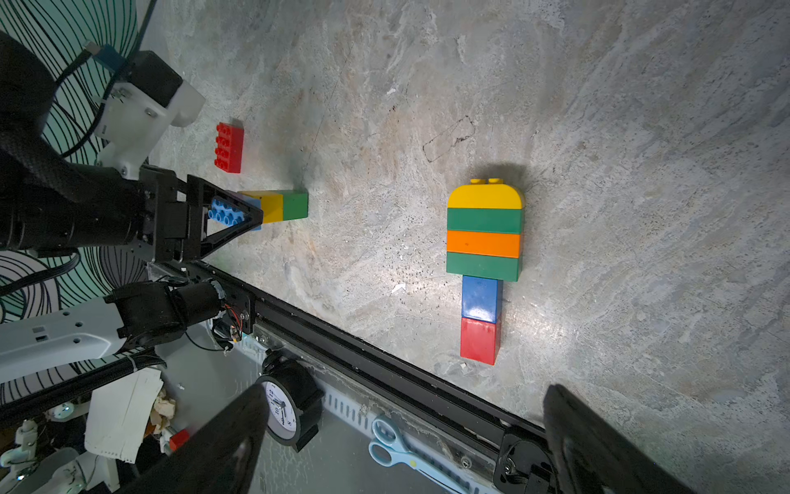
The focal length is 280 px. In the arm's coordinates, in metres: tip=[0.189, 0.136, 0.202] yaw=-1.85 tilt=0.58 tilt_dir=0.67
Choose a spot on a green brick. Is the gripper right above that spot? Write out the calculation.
Green brick: pixel (484, 266)
Going straight down, the gripper lands at: (494, 281)
Error right in the image ≈ -0.009 m
Error up in the image ≈ 0.011 m
Image right, in the arm's axes = (cos(yaw), sin(yaw)) = (cos(-1.85), sin(-1.85)) = (-0.276, -0.961)
Image up, in the arm's axes = (-sin(yaw), cos(yaw)) = (0.961, -0.276)
Move = error right × image right + error up × image up = -0.009 × (-0.276, -0.961) + 0.011 × (0.961, -0.276) = (0.013, 0.006) m
New position = tip + move = (0.189, 0.136) + (0.013, 0.006) = (0.202, 0.142) m
Distance to move = √(0.013² + 0.006²) = 0.014 m
Lined up (within 0.02 m)? 0.014 < 0.02, so yes
